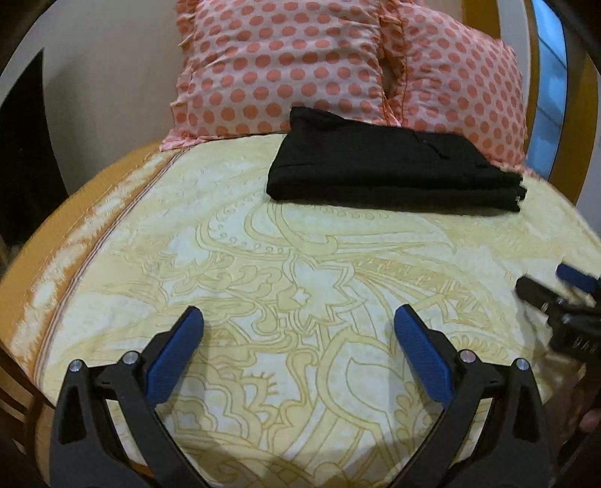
z offset the spot at (311, 173) from the yellow patterned bedsheet seen at (293, 270)	5.4 cm
distance between the yellow patterned bedsheet seen at (293, 270) and the black pants seen at (394, 173)	12.9 cm
range to the black pants seen at (394, 173)	18.8 cm
the spot at (387, 195) distance to camera	19.4 cm
